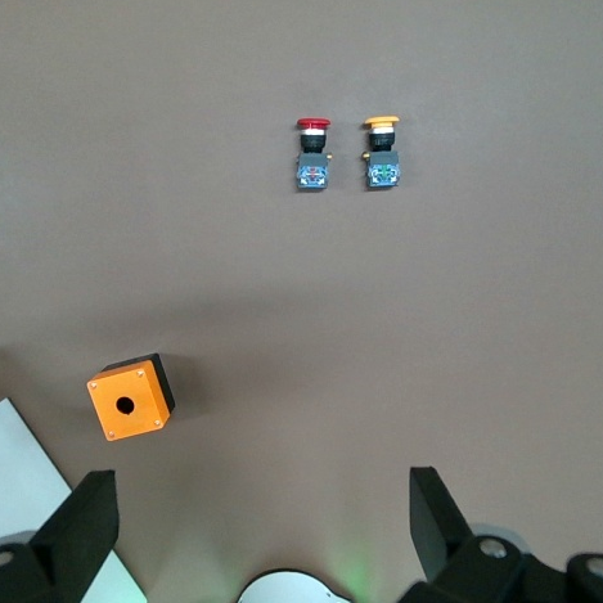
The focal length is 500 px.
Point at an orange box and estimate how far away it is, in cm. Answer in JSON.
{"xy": [131, 396], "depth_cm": 58.0}
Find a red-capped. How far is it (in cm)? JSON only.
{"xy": [311, 121], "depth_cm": 55.3}
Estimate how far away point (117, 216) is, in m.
0.603
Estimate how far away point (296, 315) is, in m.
0.625
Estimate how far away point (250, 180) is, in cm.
59.3
